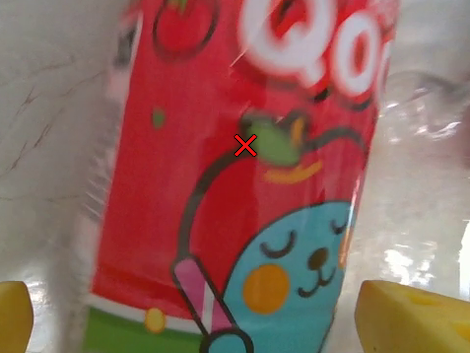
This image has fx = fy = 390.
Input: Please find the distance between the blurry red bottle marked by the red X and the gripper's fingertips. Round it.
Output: approx. 0.05 m
